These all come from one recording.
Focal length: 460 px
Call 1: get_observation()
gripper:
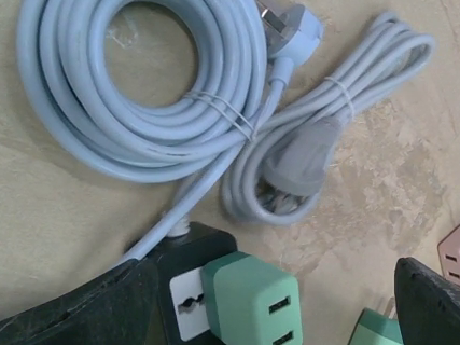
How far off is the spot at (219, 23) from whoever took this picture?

8.6 inches

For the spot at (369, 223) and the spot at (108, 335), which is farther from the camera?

The spot at (369, 223)

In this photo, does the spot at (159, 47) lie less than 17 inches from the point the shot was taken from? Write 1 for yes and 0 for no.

1

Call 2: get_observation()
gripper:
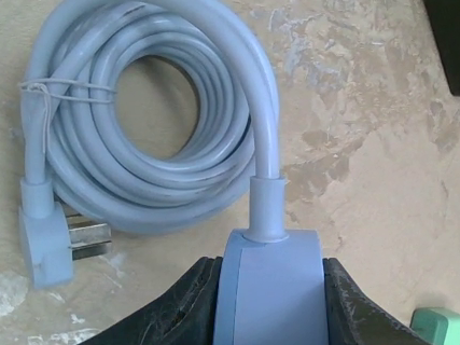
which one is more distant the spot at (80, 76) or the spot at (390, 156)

The spot at (390, 156)

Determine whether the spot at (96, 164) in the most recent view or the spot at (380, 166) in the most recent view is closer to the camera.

The spot at (96, 164) in the most recent view

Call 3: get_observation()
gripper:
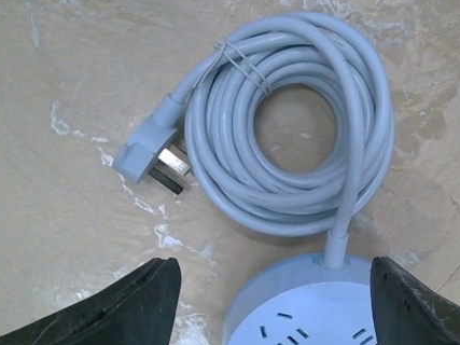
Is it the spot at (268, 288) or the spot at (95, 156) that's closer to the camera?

The spot at (268, 288)

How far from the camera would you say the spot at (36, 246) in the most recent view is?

10.9 inches

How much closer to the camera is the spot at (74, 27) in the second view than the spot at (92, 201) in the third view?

3.4 inches

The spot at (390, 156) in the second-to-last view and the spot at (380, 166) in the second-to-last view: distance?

0.5 inches

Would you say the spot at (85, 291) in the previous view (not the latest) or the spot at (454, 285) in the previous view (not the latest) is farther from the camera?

The spot at (454, 285) in the previous view (not the latest)

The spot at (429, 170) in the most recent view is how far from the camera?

10.6 inches

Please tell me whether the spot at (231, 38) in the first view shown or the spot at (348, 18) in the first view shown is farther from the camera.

The spot at (348, 18) in the first view shown

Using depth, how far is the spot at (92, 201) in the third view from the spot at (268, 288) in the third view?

4.5 inches

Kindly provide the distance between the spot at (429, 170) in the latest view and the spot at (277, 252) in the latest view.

4.1 inches

